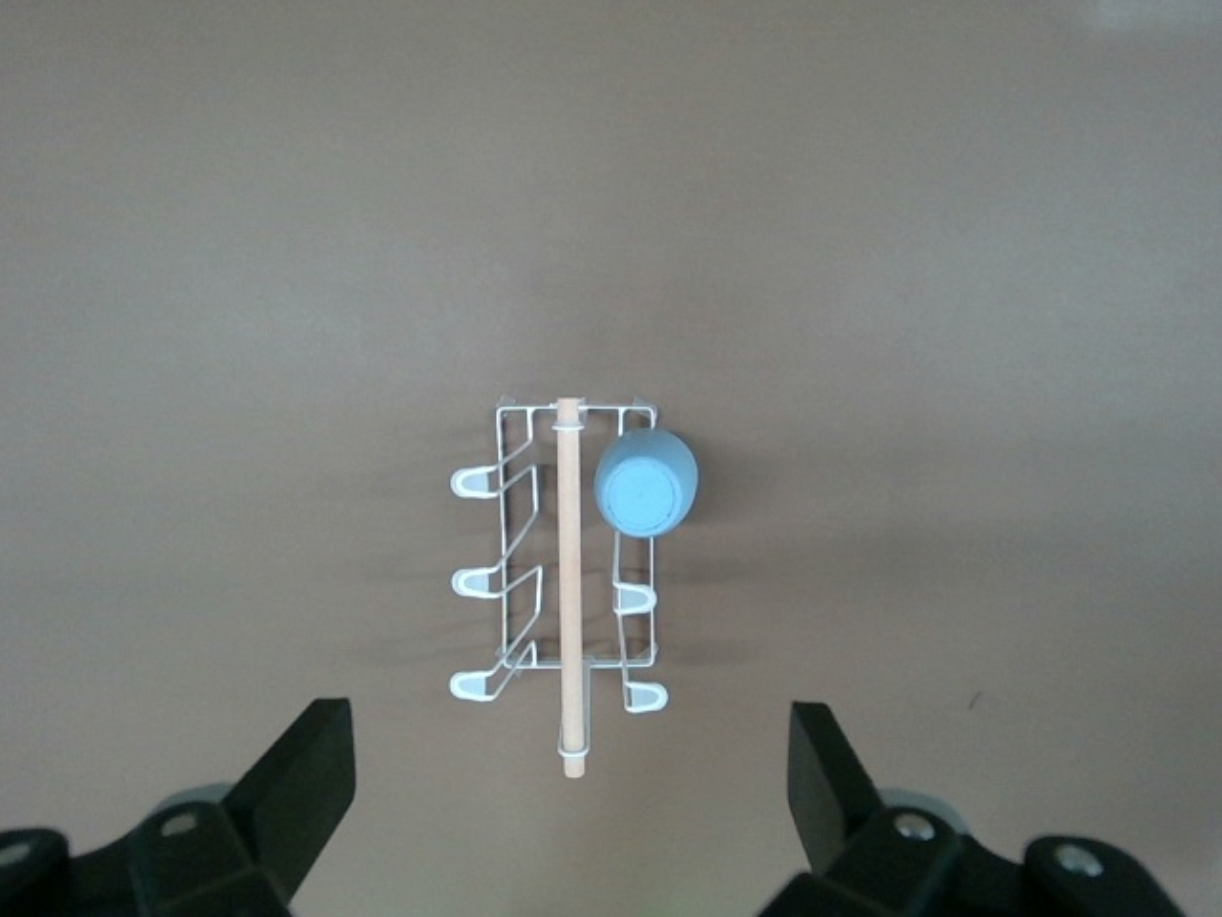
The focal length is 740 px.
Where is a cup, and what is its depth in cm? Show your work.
Position in the image: (648, 482)
Opposite edges: (594, 484), (697, 484)
Span in the image = 697 − 594 = 103 px
Physical span ≈ 7.1 cm
Distance = focal length × physical span ÷ span in the image = 740 × 7.1 ÷ 103 = 51.0 cm
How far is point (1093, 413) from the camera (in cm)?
63.9
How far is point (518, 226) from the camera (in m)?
0.610
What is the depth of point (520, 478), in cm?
63.6
